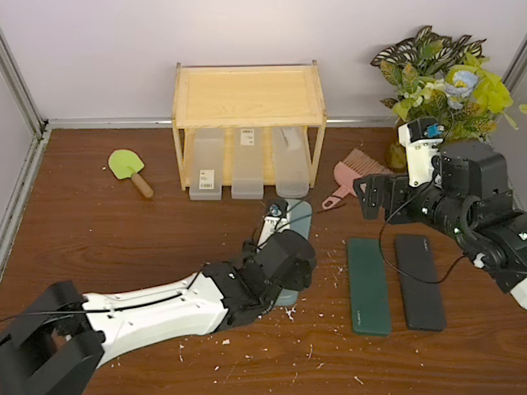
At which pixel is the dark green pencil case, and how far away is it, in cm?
(369, 295), 90.3 cm
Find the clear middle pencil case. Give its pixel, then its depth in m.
(247, 145), 1.134 m
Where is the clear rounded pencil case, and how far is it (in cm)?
(290, 145), 114.6 cm
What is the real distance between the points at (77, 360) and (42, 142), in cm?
91.5
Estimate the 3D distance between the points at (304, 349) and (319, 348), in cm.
2.8
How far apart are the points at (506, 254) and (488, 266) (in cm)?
2.2
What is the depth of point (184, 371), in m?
0.846
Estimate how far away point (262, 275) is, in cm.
63.9
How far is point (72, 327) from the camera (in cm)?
48.4
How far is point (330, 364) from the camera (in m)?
0.848
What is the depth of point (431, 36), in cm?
102.9
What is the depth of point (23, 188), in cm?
116.6
